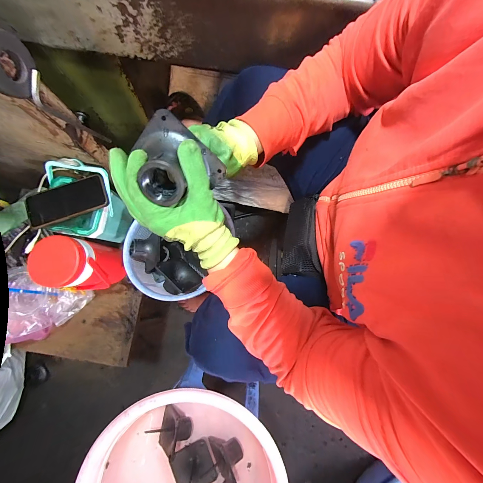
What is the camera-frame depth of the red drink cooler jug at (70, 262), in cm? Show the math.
Edges: (26, 262), (124, 268)
Actual span across the view ≈ 23.4 cm
Span in the image = √((124 - 26)² + (268 - 262)²) = 98 px
Focal length ≈ 220 px
Distance = focal length × actual span / span in the image = 220 × 23.4 / 98 = 52.5 cm
